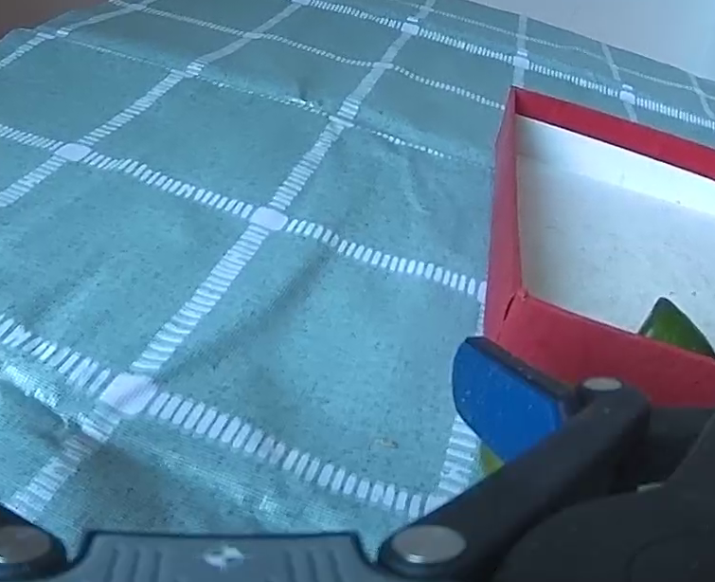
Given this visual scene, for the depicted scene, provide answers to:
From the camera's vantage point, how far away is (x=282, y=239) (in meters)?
0.26

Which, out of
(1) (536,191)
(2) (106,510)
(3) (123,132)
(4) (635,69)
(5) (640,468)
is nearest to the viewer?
(5) (640,468)

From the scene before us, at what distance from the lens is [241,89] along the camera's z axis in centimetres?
36.3

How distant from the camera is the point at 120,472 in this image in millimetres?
163

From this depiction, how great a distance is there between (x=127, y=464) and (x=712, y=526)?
5.42 inches

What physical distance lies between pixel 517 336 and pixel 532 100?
18.5 centimetres

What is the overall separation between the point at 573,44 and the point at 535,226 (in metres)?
0.39

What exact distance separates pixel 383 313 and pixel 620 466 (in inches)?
5.94

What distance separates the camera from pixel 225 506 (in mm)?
164

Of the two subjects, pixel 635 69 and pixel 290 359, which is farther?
pixel 635 69

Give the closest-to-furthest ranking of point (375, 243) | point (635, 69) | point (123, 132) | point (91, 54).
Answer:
point (375, 243) → point (123, 132) → point (91, 54) → point (635, 69)

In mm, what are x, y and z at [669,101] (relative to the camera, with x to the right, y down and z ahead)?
(264, -143, 530)

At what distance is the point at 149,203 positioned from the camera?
0.841 feet

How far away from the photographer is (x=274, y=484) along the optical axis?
170mm

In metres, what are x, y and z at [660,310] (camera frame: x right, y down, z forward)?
(0.100, 0.010, 0.217)

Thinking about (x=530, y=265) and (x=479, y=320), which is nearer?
(x=479, y=320)

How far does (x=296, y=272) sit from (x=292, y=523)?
0.332 feet

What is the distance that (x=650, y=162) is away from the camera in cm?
35.1

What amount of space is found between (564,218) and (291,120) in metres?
0.14

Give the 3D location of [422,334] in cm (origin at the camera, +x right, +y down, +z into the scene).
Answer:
(2.2, 1.4, 23.4)

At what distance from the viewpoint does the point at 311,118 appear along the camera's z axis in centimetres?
34.3

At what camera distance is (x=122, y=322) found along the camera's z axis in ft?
0.66
